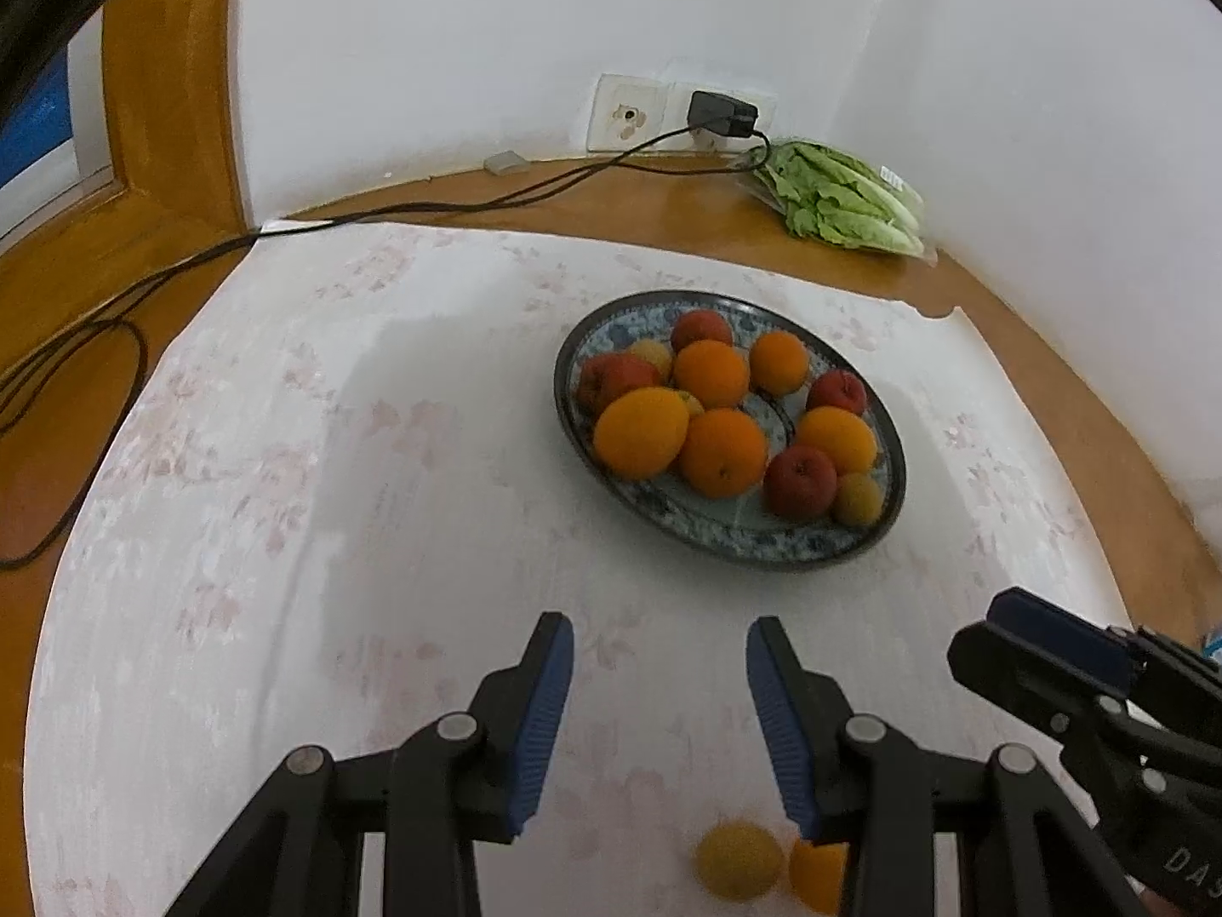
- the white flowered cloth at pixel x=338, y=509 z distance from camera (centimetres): 17.5
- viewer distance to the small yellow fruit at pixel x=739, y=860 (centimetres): 12.3
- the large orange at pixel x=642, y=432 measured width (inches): 1.3
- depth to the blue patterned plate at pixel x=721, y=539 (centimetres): 19.8
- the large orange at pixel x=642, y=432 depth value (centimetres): 18.9
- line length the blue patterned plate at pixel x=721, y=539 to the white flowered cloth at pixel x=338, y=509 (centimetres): 15.0
